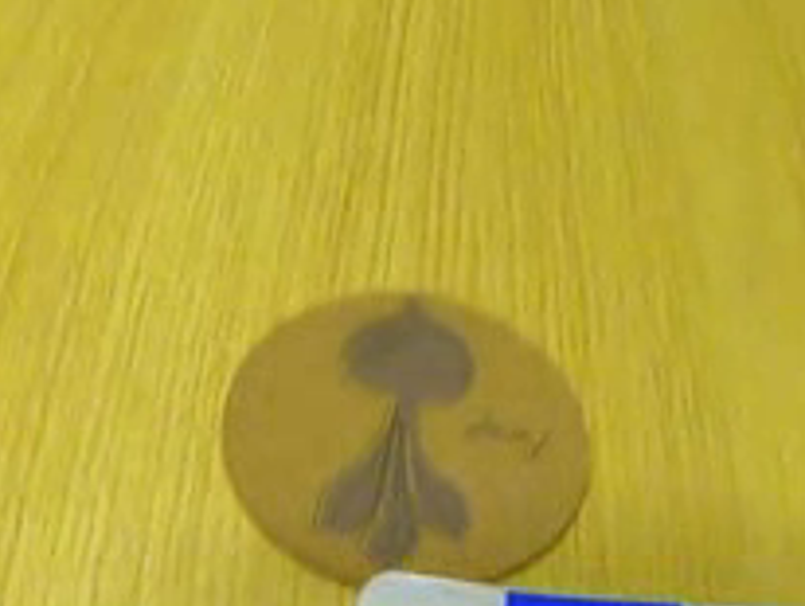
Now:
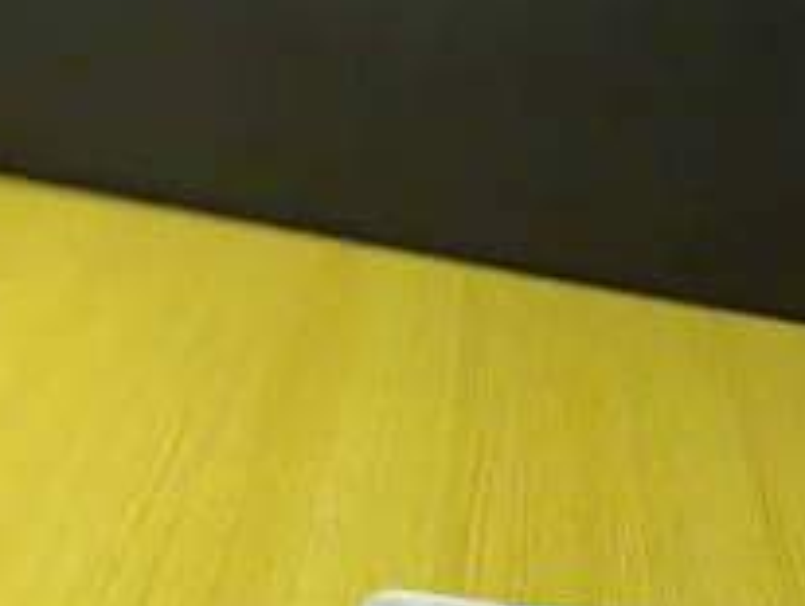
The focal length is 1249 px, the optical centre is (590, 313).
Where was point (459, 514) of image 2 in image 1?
out of view
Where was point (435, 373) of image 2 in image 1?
out of view
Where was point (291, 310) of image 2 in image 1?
out of view
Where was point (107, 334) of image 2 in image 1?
out of view
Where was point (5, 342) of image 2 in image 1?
out of view
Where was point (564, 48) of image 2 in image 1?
out of view
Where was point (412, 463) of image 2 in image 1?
out of view
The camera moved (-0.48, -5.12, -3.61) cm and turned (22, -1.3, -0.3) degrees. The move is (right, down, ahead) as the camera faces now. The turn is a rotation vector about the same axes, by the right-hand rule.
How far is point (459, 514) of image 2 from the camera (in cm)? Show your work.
In image 1: out of view, so can't triangulate
Estimated depth ~ 46.6 cm
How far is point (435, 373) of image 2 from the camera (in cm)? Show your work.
In image 1: out of view, so can't triangulate
Estimated depth ~ 56.2 cm
